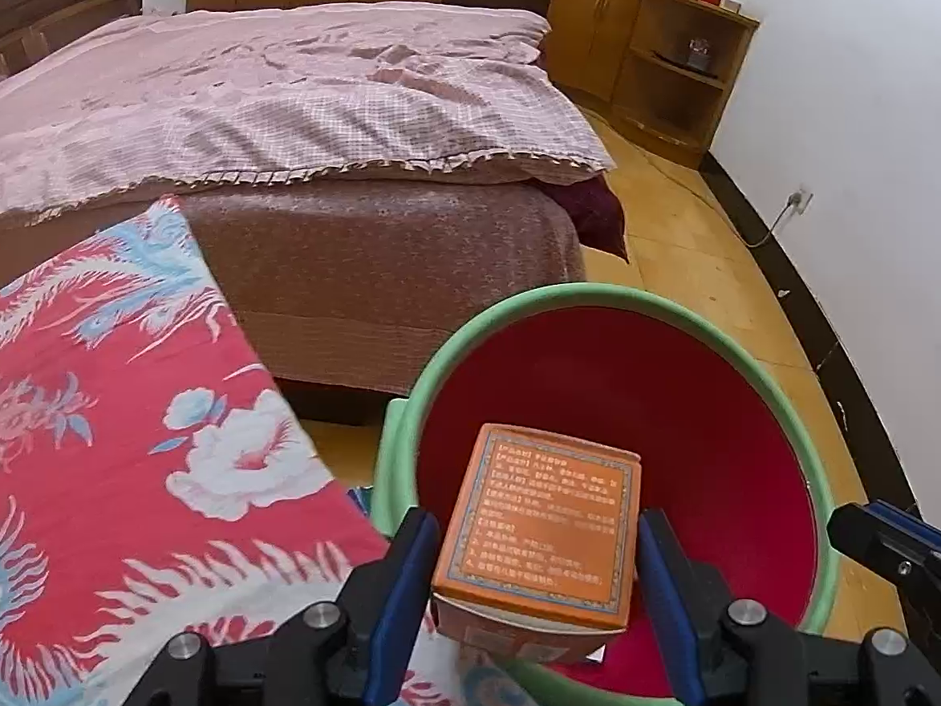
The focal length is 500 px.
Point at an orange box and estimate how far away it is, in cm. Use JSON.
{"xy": [533, 578], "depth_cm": 10.1}
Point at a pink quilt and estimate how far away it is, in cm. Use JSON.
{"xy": [141, 476], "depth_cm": 15.1}
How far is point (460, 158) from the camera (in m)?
0.52
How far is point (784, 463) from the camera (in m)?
0.28
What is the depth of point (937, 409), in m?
0.83
